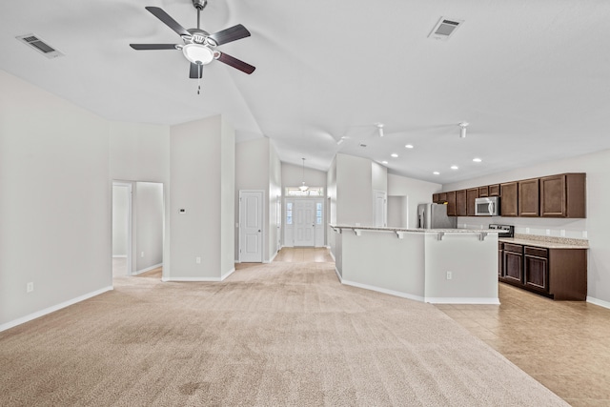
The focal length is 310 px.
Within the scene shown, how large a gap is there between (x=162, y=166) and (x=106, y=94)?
6.03 feet

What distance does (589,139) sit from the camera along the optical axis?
14.3 feet

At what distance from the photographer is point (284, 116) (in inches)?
241

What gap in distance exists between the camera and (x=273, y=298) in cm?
499

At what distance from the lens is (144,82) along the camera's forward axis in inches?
178

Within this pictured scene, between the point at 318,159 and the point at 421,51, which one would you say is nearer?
the point at 421,51

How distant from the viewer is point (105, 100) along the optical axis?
4.83 m

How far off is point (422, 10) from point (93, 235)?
5547 millimetres

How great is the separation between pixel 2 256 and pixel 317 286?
14.6 feet

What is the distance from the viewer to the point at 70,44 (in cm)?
339

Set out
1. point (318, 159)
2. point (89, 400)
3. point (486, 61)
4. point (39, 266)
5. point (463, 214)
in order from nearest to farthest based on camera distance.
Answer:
point (89, 400) < point (486, 61) < point (39, 266) < point (463, 214) < point (318, 159)

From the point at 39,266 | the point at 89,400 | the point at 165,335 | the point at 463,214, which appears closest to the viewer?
the point at 89,400

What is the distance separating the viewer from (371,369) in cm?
275

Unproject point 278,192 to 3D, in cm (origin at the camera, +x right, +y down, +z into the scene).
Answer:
(-92, -40, 1098)

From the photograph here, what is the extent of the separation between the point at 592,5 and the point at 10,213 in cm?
584

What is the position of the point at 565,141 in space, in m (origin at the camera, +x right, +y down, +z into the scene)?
(3.76, -0.89, 4.54)

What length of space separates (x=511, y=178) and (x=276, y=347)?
6.10 meters

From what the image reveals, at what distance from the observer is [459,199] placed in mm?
8320

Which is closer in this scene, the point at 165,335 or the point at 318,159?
the point at 165,335

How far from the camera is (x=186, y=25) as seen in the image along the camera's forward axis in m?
3.28

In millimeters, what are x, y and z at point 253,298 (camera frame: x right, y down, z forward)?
(-824, 1513, 4988)

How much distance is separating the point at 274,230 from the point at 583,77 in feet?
26.0
